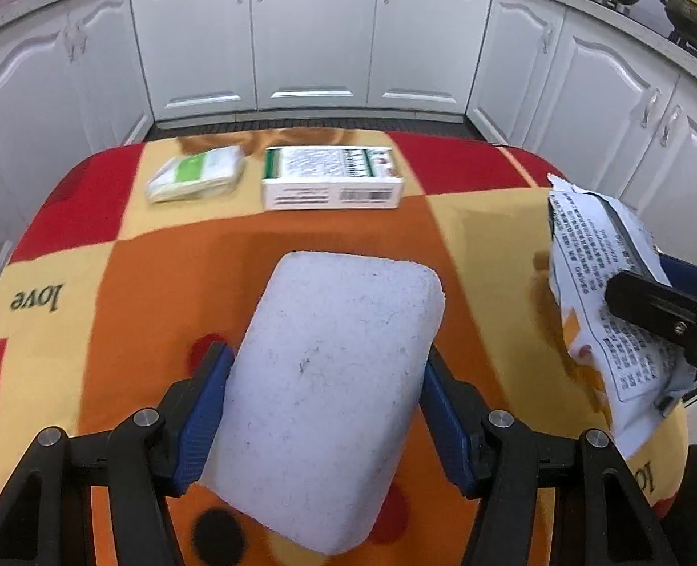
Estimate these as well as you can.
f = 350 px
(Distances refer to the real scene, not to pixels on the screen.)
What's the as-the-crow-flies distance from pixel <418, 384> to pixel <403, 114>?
153cm.
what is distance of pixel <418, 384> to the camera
10cm.
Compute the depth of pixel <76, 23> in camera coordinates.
52cm.
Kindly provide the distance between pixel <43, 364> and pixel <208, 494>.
14cm.
